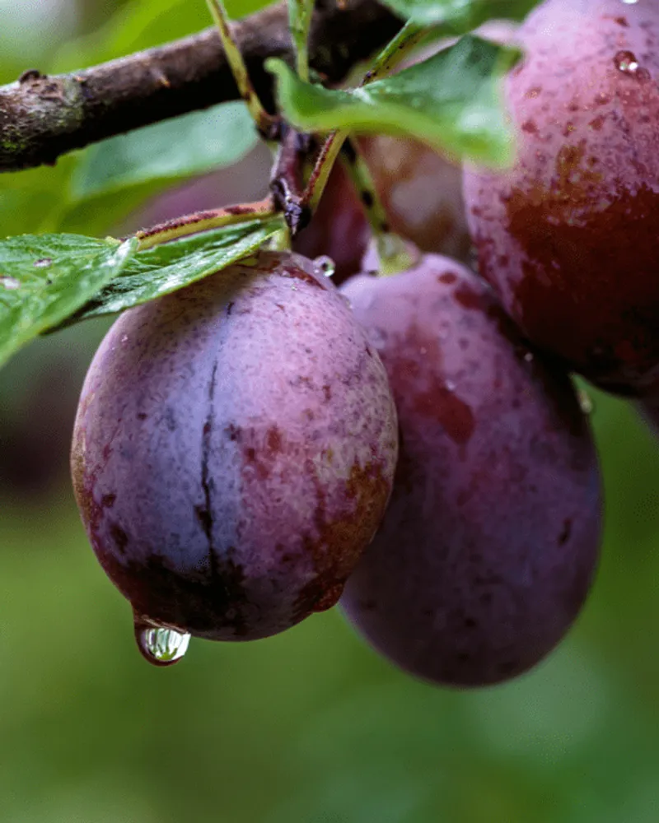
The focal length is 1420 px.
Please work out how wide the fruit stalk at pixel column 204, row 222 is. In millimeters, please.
2

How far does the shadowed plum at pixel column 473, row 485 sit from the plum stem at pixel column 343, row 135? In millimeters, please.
49

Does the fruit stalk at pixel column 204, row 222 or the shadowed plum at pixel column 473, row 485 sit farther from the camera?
shadowed plum

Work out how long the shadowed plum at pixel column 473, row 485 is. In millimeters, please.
52

